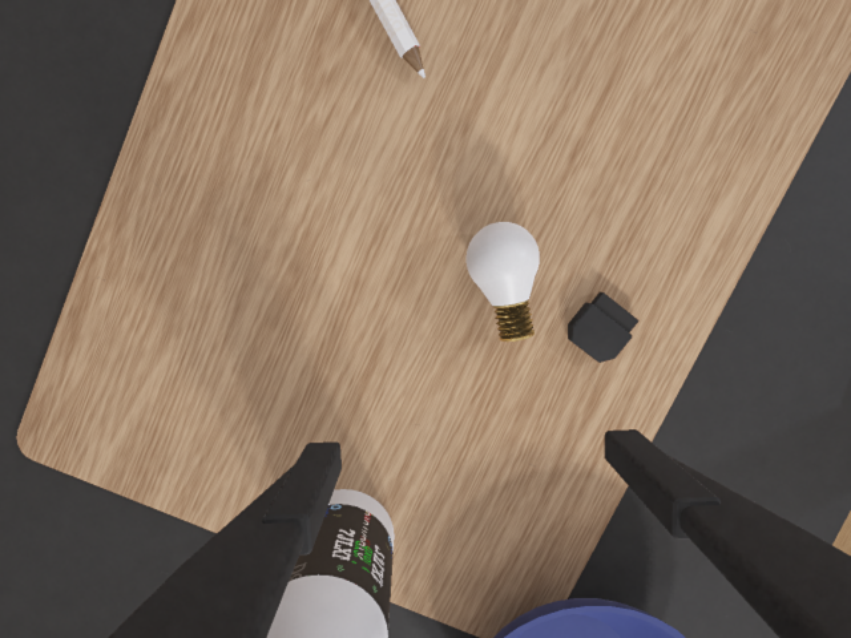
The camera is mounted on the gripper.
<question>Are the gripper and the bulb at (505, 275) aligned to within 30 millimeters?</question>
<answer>nope</answer>
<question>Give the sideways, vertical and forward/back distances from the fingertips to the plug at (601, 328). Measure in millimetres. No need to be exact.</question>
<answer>74 millimeters to the right, 10 millimeters up and 123 millimeters forward</answer>
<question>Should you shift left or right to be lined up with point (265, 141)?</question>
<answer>left</answer>
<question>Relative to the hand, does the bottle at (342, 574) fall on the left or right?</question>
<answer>left</answer>
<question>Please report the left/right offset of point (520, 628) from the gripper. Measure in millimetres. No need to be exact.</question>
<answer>33 millimeters to the right</answer>
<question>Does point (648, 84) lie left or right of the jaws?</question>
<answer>right</answer>
